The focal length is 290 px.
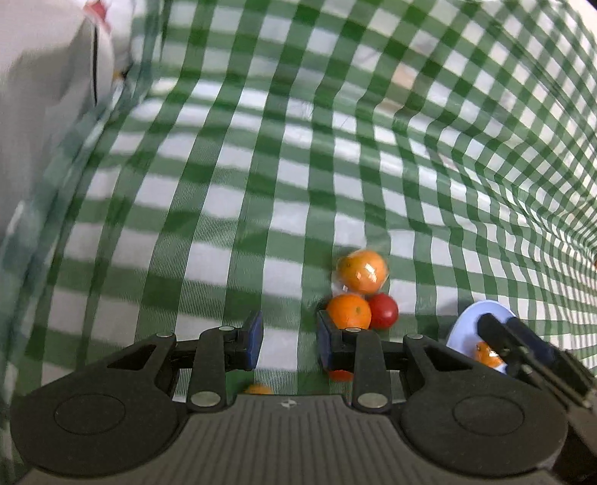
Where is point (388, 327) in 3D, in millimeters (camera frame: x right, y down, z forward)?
(83, 78, 243)

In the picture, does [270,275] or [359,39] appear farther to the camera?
[359,39]

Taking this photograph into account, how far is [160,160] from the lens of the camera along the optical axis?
0.237 meters

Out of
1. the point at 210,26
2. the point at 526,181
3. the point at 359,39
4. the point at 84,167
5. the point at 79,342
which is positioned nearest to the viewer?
the point at 79,342

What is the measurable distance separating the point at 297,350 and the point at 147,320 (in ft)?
0.375

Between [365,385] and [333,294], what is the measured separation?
17.6cm

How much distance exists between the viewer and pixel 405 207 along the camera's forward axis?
0.319 m

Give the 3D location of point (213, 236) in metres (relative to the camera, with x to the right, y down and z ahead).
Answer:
(-0.068, -0.005, 0.221)

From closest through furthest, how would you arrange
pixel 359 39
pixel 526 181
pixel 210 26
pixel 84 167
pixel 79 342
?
1. pixel 79 342
2. pixel 84 167
3. pixel 210 26
4. pixel 359 39
5. pixel 526 181

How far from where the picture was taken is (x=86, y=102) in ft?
0.680

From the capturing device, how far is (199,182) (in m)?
0.240

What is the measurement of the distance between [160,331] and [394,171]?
30.9 centimetres

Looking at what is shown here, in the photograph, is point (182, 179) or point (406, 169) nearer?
point (182, 179)

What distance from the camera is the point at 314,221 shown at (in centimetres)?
26.2

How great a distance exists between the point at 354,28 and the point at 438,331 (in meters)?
0.365

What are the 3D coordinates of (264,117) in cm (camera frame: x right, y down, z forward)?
(-4.0, -14.8, 31.2)

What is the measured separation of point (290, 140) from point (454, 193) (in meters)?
0.245

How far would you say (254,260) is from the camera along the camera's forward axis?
0.226m

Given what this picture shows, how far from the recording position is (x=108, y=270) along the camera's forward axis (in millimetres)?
177

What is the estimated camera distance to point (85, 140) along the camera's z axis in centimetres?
20.6

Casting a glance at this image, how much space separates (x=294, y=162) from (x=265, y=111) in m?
0.088

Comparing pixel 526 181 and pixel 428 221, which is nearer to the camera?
pixel 428 221

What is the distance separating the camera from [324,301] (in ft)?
0.765
